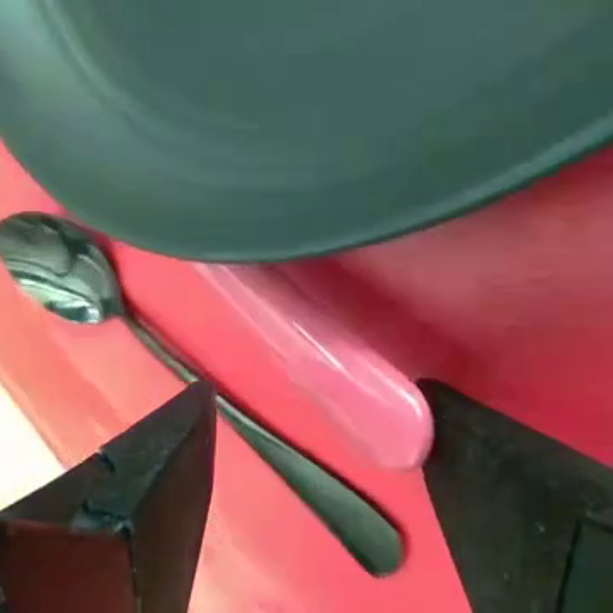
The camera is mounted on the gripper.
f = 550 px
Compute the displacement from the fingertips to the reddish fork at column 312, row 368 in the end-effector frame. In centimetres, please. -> 0.1 centimeters to the left, 0.5 centimeters up, 0.4 centimeters forward.
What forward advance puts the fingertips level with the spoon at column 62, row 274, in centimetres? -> 8.2 centimeters.
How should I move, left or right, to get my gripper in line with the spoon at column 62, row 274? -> Left.
